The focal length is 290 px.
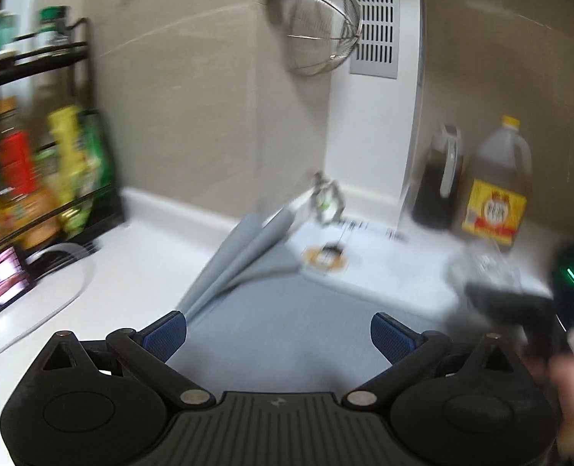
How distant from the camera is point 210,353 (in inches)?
8.63

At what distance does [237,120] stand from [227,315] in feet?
0.69

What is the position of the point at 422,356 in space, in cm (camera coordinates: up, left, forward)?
(-3.7, -4.2, 7.5)

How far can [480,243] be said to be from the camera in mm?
448

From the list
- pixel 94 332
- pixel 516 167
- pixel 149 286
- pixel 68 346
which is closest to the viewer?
pixel 68 346

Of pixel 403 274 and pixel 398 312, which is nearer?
pixel 398 312

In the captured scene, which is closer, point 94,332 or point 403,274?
point 94,332

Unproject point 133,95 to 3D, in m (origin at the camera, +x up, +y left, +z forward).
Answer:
(0.215, 0.235, 0.361)

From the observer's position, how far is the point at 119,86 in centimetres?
36.6

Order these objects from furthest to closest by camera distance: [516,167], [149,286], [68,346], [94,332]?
1. [516,167]
2. [149,286]
3. [94,332]
4. [68,346]

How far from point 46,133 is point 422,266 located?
23.11 inches

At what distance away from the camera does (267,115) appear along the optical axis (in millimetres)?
300

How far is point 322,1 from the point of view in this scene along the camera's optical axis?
0.887ft

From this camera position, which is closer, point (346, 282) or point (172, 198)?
point (346, 282)

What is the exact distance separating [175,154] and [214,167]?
72mm

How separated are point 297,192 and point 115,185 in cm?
30.9

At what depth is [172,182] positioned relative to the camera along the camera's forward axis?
15.70 inches

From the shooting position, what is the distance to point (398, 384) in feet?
0.21

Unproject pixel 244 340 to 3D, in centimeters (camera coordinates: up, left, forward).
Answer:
(-9.4, 3.7, 23.7)

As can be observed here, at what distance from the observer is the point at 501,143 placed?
1.233 ft

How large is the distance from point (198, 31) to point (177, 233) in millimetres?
295

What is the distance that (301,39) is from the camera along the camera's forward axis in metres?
0.29

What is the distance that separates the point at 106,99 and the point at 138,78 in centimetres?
10.4
